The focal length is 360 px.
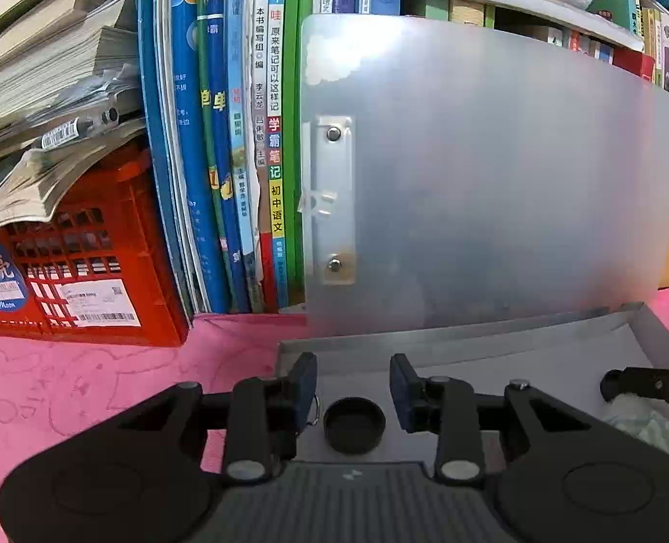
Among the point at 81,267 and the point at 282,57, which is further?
the point at 81,267

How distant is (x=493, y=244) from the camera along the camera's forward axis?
0.734 ft

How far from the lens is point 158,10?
14.4 centimetres

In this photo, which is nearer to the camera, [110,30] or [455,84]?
[110,30]

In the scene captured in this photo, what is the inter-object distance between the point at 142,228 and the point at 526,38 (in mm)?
268

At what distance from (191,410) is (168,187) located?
0.538ft

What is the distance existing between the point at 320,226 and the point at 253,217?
48 millimetres

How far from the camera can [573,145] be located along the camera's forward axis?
199 millimetres

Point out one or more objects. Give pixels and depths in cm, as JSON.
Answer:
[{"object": "open grey file box", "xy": [656, 322], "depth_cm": 21.1}, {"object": "red crate", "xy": [88, 274], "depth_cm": 21.5}, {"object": "black round cap", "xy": [355, 424], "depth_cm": 18.5}]

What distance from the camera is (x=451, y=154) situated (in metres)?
0.202

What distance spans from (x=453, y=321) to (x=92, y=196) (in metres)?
0.248

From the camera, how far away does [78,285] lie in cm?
21.7

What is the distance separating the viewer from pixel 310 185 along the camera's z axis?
0.200 m

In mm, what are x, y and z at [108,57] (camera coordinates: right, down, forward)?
(-120, -112, 138)

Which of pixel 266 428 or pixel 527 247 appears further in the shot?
pixel 527 247

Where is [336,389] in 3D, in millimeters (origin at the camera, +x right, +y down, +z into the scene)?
(1, 71, 209)

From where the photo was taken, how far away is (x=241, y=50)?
0.169 meters

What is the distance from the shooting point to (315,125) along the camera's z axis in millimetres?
190
